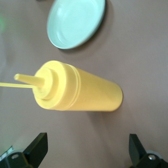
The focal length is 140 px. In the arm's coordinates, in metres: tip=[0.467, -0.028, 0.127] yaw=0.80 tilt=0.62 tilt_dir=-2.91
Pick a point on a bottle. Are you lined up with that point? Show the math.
Bottle: pixel (76, 91)
Spot straight below the gripper: (127, 127)
Gap right in the image ~ -0.007 m
Gap up in the image ~ 0.053 m
Image right, in the arm's axes = (cos(yaw), sin(yaw)) = (cos(0.80), sin(0.80)) = (0.697, 0.717)
Image up, in the arm's axes = (-sin(yaw), cos(yaw)) = (-0.717, 0.697)
Move = gap right * image right + gap up * image up = -0.007 * (0.697, 0.717) + 0.053 * (-0.717, 0.697) = (-0.043, 0.032) m
New position = tip + move = (0.467, -0.028) + (-0.043, 0.032) = (0.424, 0.004) m
Distance to move = sqrt((-0.043)**2 + 0.032**2) = 0.054 m
Lined up (within 0.02 m)? 0.054 >= 0.02, so no
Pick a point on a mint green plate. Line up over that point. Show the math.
Mint green plate: pixel (74, 21)
Spot straight below the gripper: (127, 127)
Gap right in the image ~ -0.135 m
Gap up in the image ~ 0.286 m
Image right, in the arm's axes = (cos(yaw), sin(yaw)) = (cos(0.80), sin(0.80)) = (0.697, 0.717)
Image up, in the arm's axes = (-sin(yaw), cos(yaw)) = (-0.717, 0.697)
Move = gap right * image right + gap up * image up = -0.135 * (0.697, 0.717) + 0.286 * (-0.717, 0.697) = (-0.299, 0.103) m
New position = tip + move = (0.467, -0.028) + (-0.299, 0.103) = (0.168, 0.075) m
Distance to move = sqrt((-0.299)**2 + 0.103**2) = 0.316 m
Lined up to begin with (within 0.02 m)? 0.316 >= 0.02, so no
